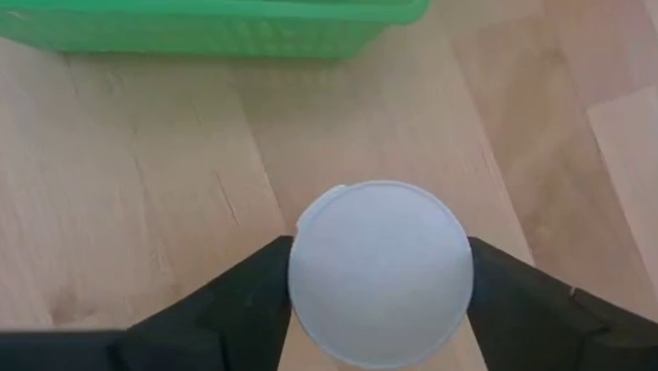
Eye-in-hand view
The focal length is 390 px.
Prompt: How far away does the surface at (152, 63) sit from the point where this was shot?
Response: 0.157 m.

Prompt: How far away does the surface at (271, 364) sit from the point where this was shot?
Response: 0.083 m.

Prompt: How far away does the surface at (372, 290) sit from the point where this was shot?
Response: 0.090 m.

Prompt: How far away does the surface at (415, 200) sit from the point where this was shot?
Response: 0.094 m.

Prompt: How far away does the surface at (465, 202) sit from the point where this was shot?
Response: 0.162 m.

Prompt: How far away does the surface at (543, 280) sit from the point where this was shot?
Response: 0.076 m.

